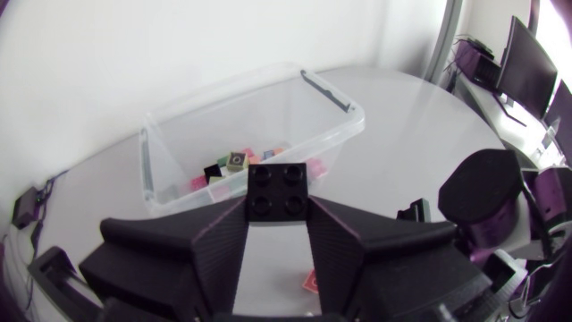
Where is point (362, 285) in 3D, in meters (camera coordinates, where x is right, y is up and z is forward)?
(0.021, -0.034, 0.038)

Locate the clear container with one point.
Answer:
(332,94)

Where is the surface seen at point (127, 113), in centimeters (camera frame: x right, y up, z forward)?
(-41.9, 9.1, 44.8)

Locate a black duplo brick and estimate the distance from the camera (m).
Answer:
(278,182), 0.103 m

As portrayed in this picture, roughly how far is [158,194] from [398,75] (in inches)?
33.89

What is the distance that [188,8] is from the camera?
359 millimetres

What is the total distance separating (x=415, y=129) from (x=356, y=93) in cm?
21.3

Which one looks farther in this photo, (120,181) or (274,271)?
(120,181)

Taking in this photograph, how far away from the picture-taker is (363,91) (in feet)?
1.93

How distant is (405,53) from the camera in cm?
84.2

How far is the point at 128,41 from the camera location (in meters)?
0.33

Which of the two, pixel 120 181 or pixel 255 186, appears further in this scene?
pixel 120 181

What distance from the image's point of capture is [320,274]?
7.3 centimetres

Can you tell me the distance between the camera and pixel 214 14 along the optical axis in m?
0.40

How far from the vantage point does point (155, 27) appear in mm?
350

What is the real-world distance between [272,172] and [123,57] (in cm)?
49.9

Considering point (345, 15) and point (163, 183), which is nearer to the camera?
point (163, 183)

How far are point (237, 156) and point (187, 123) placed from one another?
10.8 cm

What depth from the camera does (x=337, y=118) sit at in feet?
0.97
